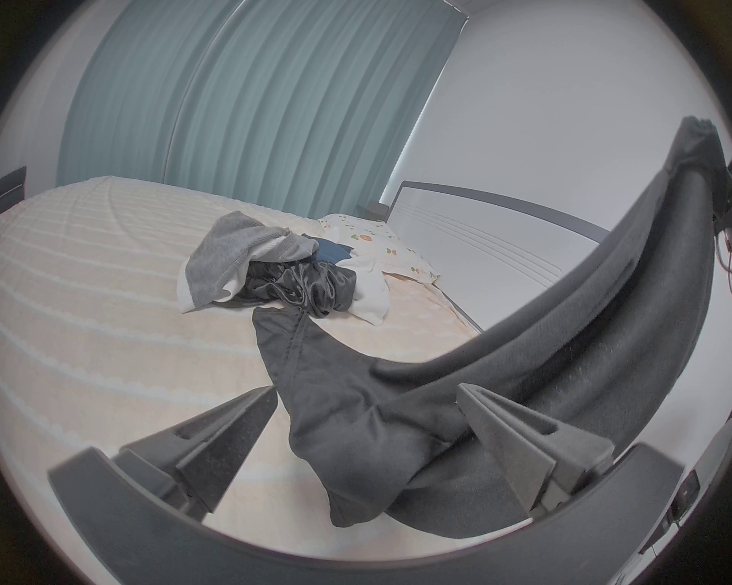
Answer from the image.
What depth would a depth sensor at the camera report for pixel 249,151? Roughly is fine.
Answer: About 109 cm.
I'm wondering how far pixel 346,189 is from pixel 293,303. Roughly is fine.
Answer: About 144 cm.
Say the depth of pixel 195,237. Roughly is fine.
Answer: About 42 cm.
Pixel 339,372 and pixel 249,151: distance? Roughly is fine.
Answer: About 159 cm.
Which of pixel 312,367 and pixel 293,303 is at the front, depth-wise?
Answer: Pixel 312,367.
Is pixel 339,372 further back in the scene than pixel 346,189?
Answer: Nope.
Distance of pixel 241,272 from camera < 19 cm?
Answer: Nope.
